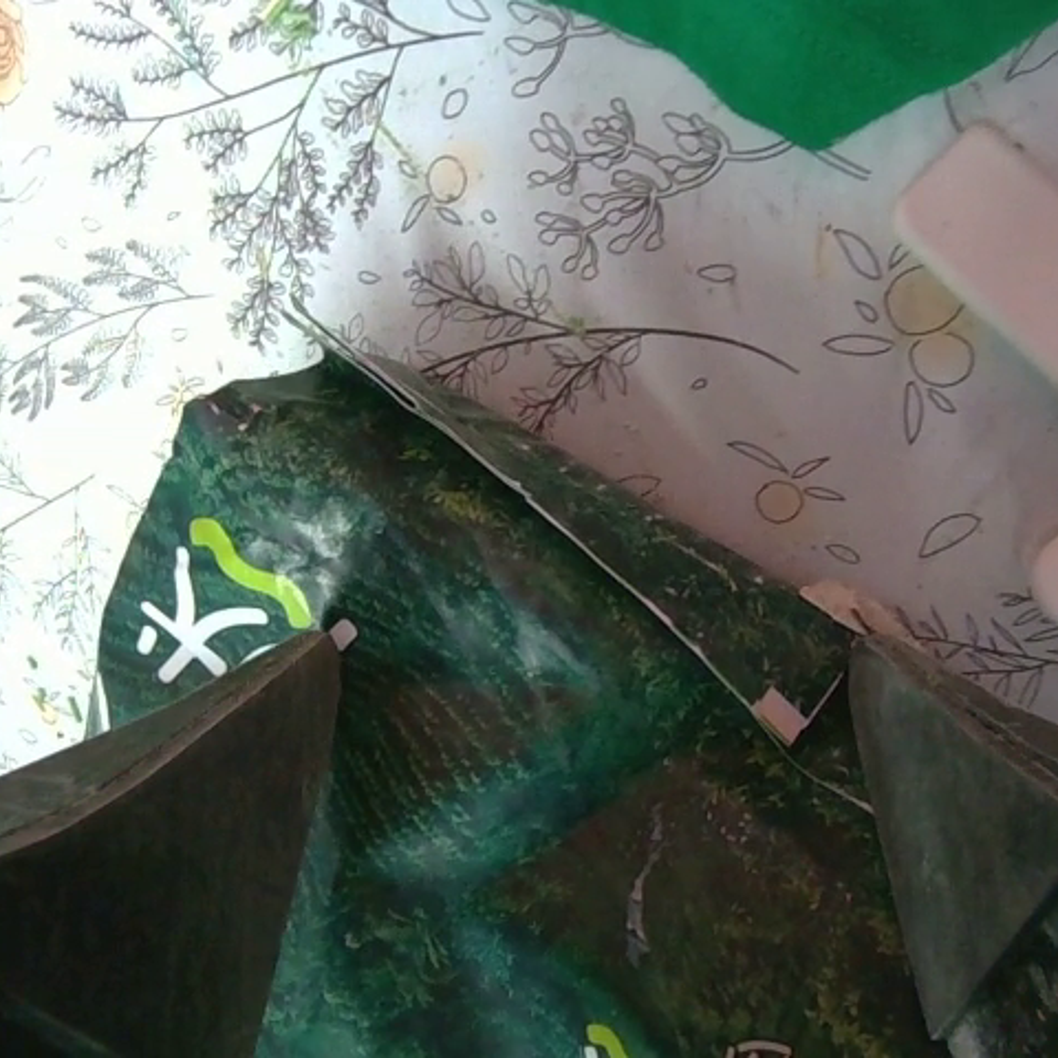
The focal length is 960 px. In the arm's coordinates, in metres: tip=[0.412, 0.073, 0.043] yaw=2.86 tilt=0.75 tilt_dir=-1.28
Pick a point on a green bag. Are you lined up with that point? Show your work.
Green bag: at (591, 887)
Where the gripper would land if lowered straight down: (592, 657)
Offset right in the image ≈ 0.005 m
Offset up in the image ≈ -0.033 m
Image right, in the arm's axes = (cos(yaw), sin(yaw)) = (cos(2.86), sin(2.86)) = (-0.961, 0.278)
Image up, in the arm's axes = (-sin(yaw), cos(yaw)) = (-0.278, -0.961)
Move = offset right × image right + offset up × image up = 0.005 × (-0.961, 0.278) + (-0.033) × (-0.278, -0.961) = (0.004, 0.033) m
New position = tip + move = (0.412, 0.073) + (0.004, 0.033) = (0.416, 0.106) m
Distance to move = √(0.004² + 0.033²) = 0.033 m
Lined up (within 0.02 m)? 0.033 ≥ 0.02, so no
